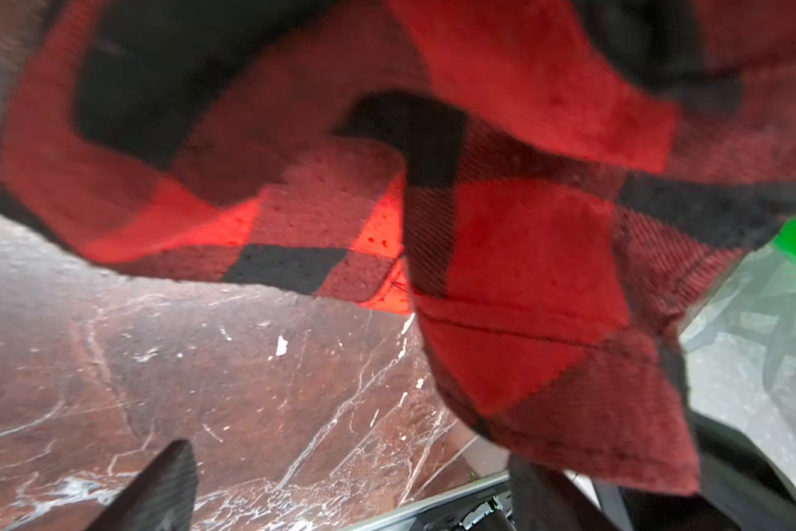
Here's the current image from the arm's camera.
If the gripper were to line up with the shirt located at (559, 372), would it shift left or right?
A) right
B) left
A)
How big a vertical shift, in the gripper's frame, aims the gripper at the shirt located at (559, 372)?
A) 2.7 cm down
B) 2.7 cm up
B)
Please tell me the depth of the shirt located at (559, 372) as seen from the camera.
A) 8.2 cm
B) 16.9 cm
A)
